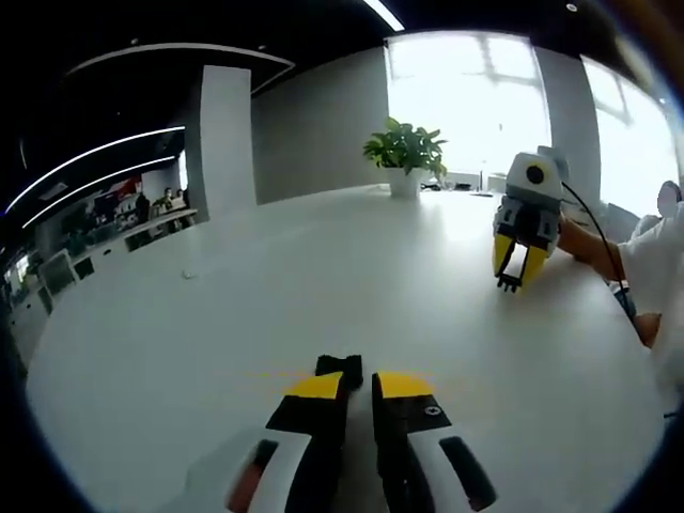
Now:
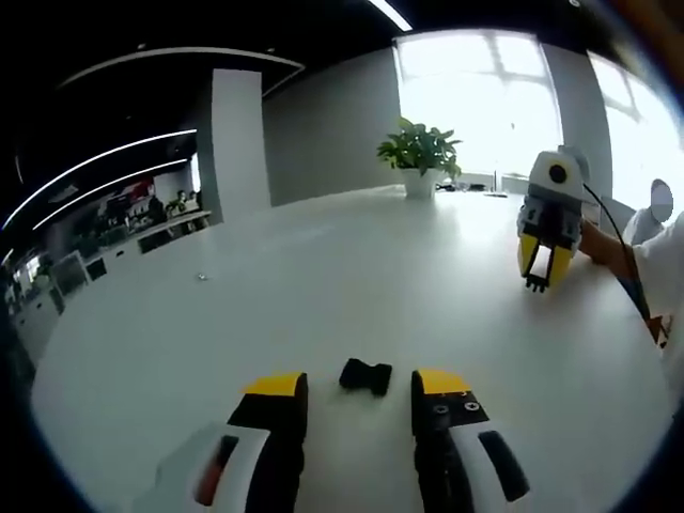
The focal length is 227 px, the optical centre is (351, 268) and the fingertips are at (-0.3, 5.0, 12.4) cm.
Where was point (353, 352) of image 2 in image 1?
[329, 347]
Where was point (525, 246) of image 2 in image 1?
[499, 246]
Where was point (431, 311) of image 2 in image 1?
[410, 309]
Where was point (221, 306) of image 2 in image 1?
[207, 303]
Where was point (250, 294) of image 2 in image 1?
[235, 291]
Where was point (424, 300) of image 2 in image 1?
[404, 298]
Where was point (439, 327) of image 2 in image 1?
[417, 324]
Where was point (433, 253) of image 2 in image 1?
[416, 252]
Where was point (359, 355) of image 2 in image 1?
[332, 350]
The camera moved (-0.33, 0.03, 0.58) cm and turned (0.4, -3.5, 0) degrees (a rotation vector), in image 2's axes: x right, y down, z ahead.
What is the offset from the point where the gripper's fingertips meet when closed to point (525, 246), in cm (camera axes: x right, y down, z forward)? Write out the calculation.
In image 1: (499, 246)
Lens distortion: too large to triangulate
Depth ~ 19.4 cm
Right of the camera ~ 19.0 cm
Down from the camera ~ -2.4 cm
Offset = (right, down, depth) - fingertips = (19.0, -2.4, 19.4) - (-0.3, 5.0, 12.4) = (19.3, -7.4, 7.0) cm
Between the fingers? no
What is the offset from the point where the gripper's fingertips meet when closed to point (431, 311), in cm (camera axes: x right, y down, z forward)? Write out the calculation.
In image 1: (410, 309)
Lens distortion: small
Without the rotation = (410, 309) rotated by (-0.4, 3.5, 0) degrees = (425, 311)
Parallax in x = 425 - 431 = -6 px, too small to triangulate
Depth ~ 17.7 cm
Right of the camera ~ 6.6 cm
Down from the camera ~ 3.6 cm
Offset = (right, down, depth) - fingertips = (6.6, 3.6, 17.7) - (-0.3, 5.0, 12.4) = (6.9, -1.4, 5.3) cm
Between the fingers? no
